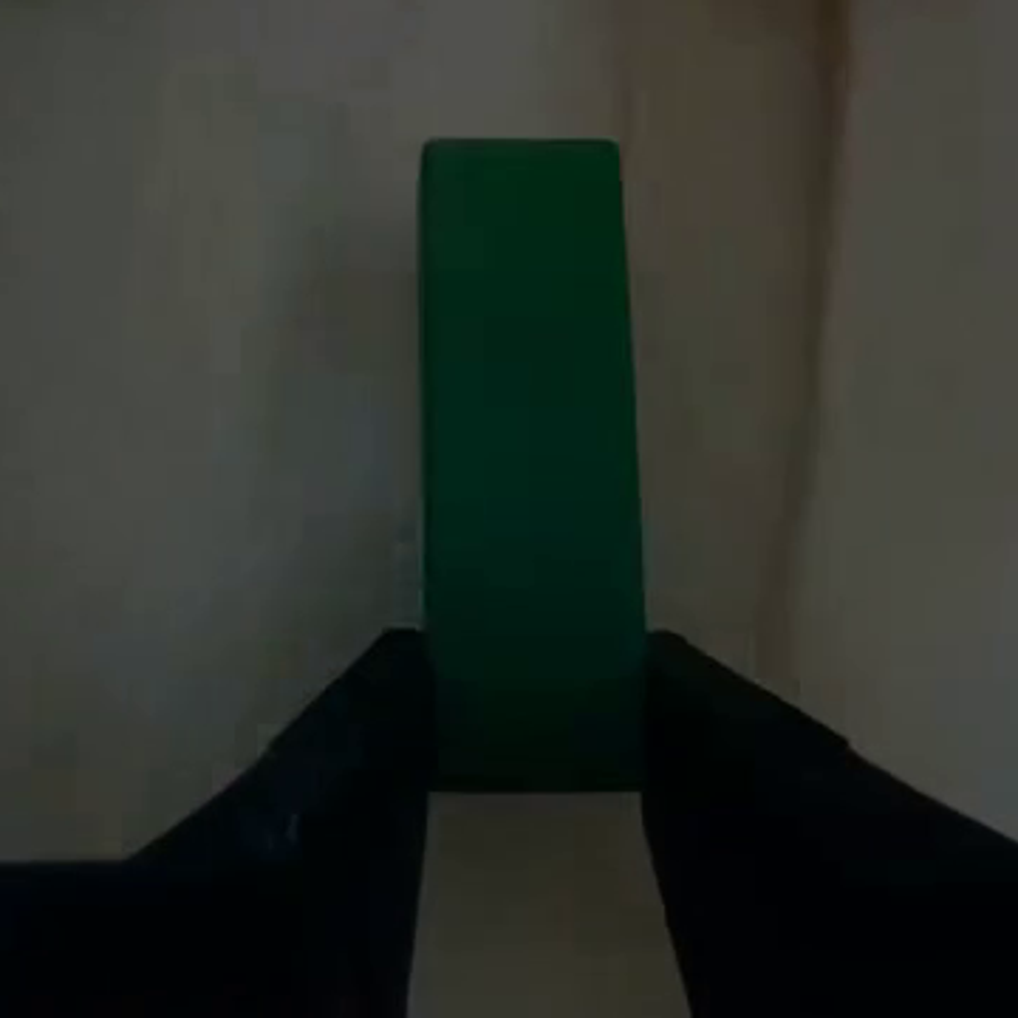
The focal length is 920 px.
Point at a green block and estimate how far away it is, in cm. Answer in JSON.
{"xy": [535, 578], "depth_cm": 9.6}
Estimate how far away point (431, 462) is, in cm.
9.8
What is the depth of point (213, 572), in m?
0.124
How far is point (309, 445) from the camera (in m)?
0.127
